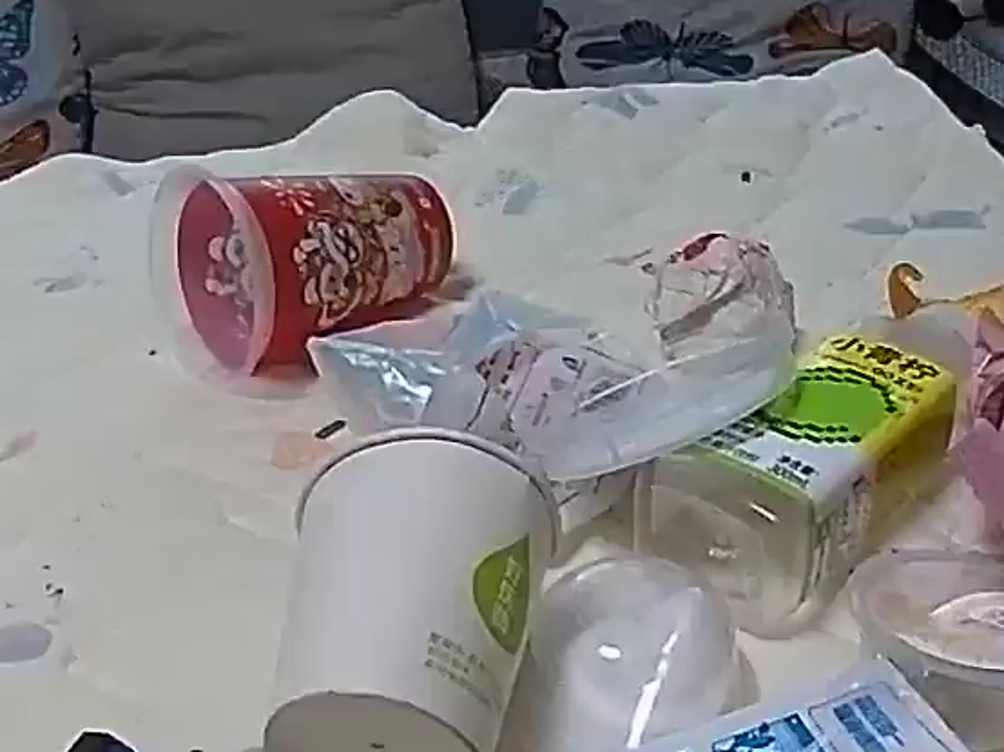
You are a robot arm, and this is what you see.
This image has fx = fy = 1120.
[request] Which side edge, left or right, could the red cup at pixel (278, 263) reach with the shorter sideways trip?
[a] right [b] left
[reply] [b]
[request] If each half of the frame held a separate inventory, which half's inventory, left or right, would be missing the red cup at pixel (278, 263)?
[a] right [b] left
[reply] [a]
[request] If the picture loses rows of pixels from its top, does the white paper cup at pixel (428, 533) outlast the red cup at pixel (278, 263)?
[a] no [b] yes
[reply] [b]
